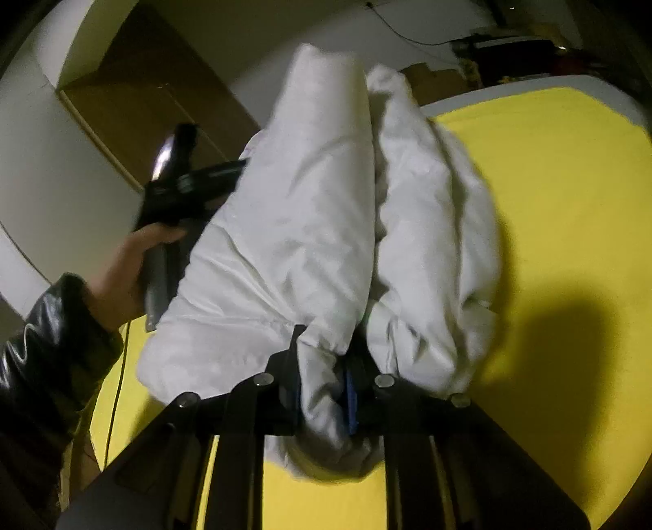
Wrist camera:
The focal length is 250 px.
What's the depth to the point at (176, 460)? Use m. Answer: Depth: 0.042 meters.
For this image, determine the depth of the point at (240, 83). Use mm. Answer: Approximately 1354 millimeters.
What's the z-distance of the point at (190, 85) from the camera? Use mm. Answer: Its depth is about 1044 millimeters.
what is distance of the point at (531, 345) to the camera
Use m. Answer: The camera is 0.115 meters from the point at (531, 345).
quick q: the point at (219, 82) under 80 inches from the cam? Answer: yes
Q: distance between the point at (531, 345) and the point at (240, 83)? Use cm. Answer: I get 199.0 centimeters.
